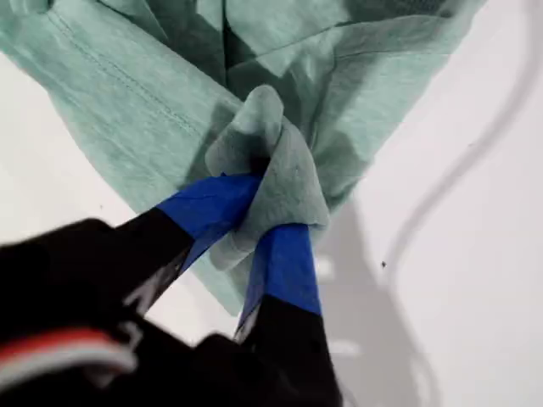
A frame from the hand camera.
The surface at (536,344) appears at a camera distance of 0.21m.
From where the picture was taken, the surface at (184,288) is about 0.29m away.
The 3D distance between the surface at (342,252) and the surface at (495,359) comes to 0.09m.
